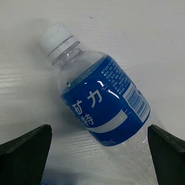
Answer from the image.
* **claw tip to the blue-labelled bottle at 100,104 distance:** 2.2 centimetres
